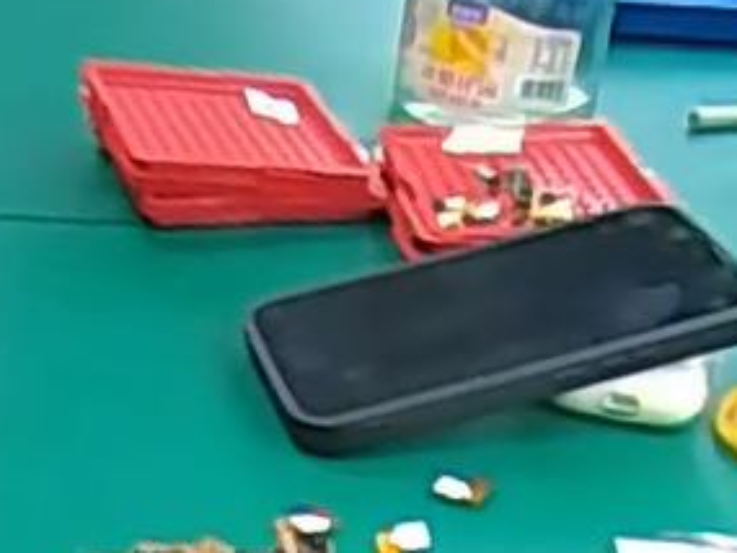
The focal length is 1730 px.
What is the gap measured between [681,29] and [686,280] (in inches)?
16.37

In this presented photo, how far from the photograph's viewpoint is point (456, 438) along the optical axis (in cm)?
53.5

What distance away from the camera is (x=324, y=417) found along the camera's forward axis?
1.725 feet

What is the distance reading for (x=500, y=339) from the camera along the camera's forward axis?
552mm

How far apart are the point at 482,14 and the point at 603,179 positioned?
9.5 cm

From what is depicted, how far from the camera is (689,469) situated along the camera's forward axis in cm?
56.1

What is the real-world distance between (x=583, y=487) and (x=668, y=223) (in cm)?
10.8

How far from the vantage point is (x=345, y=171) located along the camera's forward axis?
67.7cm

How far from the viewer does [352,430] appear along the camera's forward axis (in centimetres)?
52.6

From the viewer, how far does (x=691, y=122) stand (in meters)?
0.812

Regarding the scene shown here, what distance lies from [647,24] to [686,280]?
16.17 inches

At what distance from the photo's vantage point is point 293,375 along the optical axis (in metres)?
0.541

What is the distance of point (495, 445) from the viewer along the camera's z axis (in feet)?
1.774

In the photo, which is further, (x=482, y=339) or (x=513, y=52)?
(x=513, y=52)

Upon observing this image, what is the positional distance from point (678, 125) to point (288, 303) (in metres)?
0.297

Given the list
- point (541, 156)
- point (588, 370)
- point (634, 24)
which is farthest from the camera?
point (634, 24)

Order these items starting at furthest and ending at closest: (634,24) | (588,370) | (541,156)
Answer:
1. (634,24)
2. (541,156)
3. (588,370)

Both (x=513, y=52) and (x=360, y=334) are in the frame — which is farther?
(x=513, y=52)

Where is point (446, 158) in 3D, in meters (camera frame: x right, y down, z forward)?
(0.031, -0.047, 0.701)

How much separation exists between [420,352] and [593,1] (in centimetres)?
39.1

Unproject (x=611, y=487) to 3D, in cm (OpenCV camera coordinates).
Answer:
(7.5, 6.5, 54.4)

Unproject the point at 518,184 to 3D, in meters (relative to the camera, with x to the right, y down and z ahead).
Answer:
(0.059, -0.036, 0.688)
